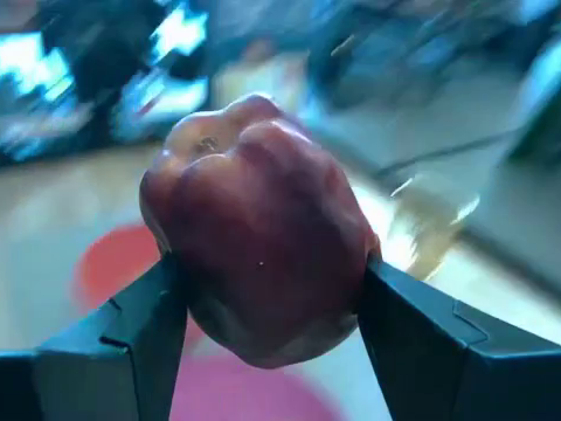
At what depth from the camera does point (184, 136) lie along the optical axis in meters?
0.097

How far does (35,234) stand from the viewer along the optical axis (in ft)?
1.484

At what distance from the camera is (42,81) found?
0.539 metres

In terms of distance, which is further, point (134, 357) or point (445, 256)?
point (445, 256)

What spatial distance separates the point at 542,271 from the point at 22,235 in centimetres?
200.3

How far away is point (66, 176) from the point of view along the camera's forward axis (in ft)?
1.829

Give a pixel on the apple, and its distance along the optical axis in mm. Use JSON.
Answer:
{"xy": [256, 244], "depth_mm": 84}

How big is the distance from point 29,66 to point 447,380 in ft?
2.130

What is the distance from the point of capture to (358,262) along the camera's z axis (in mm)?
93

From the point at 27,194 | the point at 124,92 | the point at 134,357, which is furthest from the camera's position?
the point at 124,92

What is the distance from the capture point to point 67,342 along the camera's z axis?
57 mm

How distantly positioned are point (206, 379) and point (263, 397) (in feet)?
0.173

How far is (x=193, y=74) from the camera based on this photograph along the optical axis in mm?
620

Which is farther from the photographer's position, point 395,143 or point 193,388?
point 395,143

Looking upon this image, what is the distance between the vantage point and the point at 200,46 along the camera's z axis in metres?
0.587

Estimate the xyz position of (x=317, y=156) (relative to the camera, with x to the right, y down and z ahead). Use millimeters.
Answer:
(8, -13, 90)

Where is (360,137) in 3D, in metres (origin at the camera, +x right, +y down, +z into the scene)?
(0.499, -0.463, 2.465)

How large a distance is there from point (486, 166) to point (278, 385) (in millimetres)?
2505
